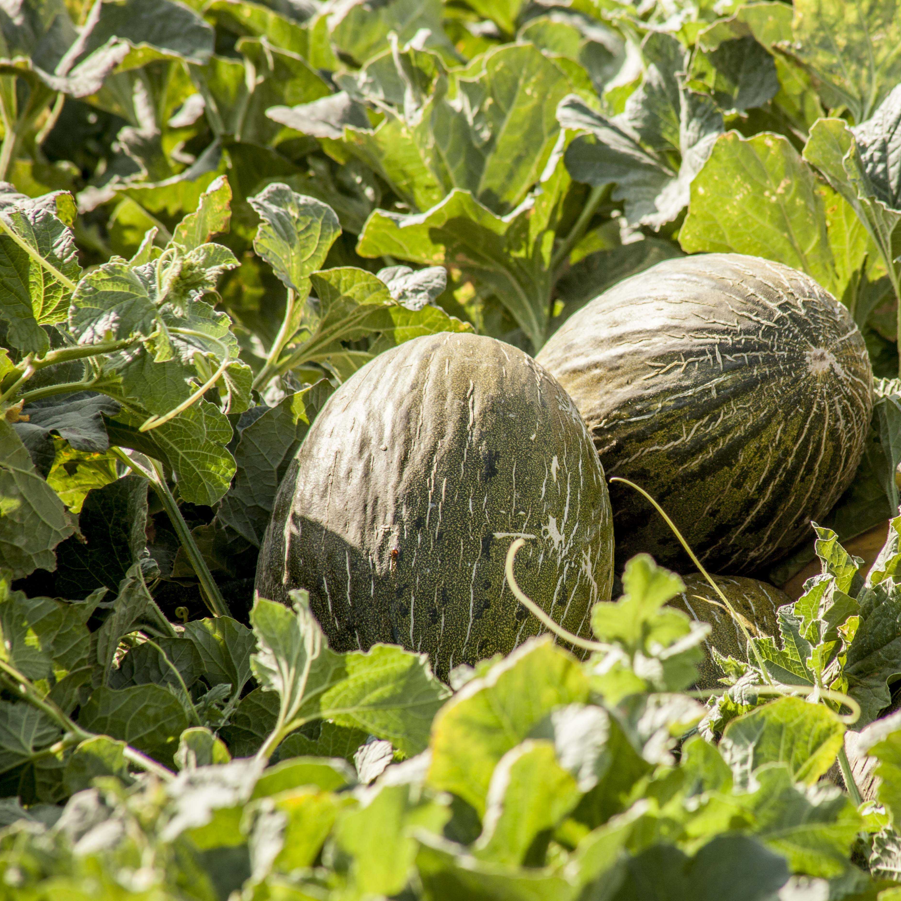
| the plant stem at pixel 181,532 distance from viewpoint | 64cm |
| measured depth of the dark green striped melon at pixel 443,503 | 62cm |
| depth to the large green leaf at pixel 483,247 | 83cm |
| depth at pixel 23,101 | 92cm |
